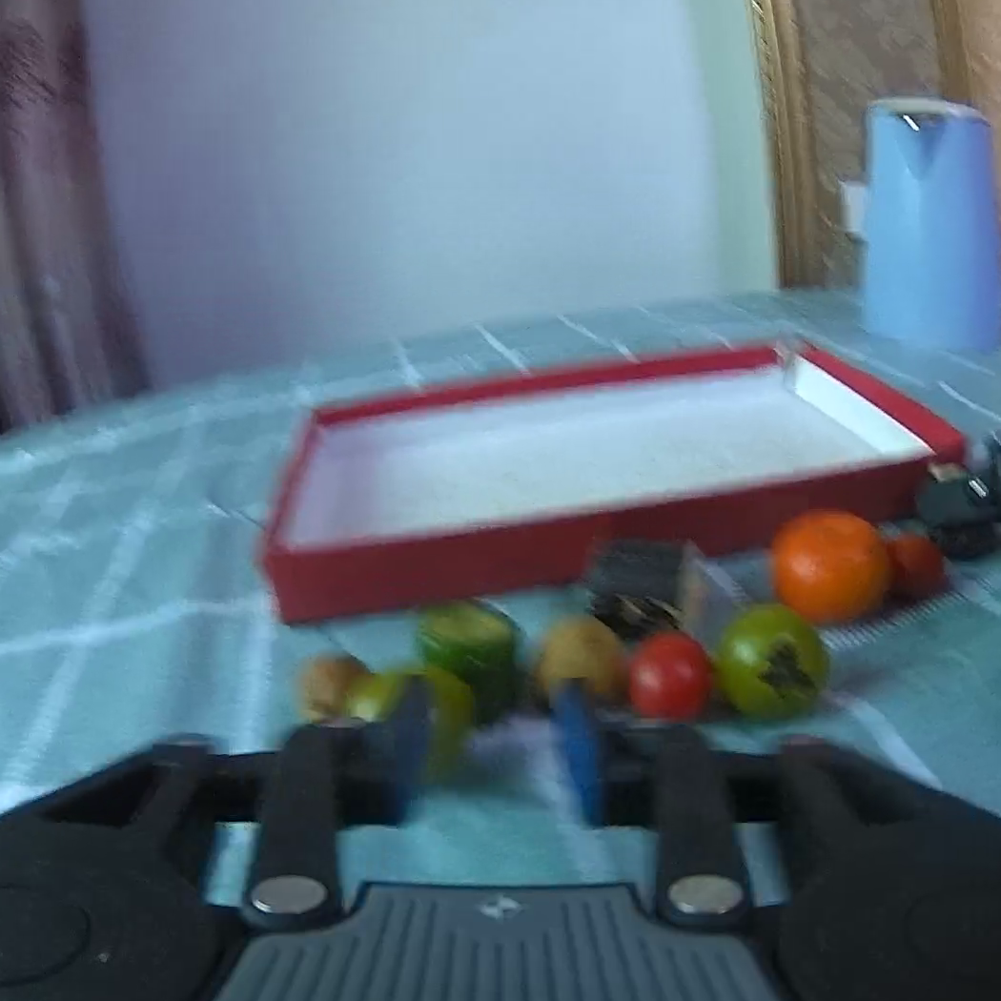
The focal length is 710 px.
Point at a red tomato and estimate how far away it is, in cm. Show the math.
Pixel: (669, 670)
Edge pixels: (630, 672), (712, 678)
Size in the image = √((712 - 630)² + (678 - 672)²) = 82 px
Physical size ≈ 2.4 cm
Distance from the camera = focal length · physical size / size in the image = 710 · 2.4 / 82 = 20.8 cm
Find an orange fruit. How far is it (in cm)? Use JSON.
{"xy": [828, 571], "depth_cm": 22.5}
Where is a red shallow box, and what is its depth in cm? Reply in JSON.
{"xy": [489, 485], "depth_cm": 37.3}
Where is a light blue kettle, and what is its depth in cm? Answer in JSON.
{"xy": [929, 222], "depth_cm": 51.8}
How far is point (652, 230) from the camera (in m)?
1.169
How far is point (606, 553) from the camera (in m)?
0.240
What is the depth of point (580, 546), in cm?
26.8
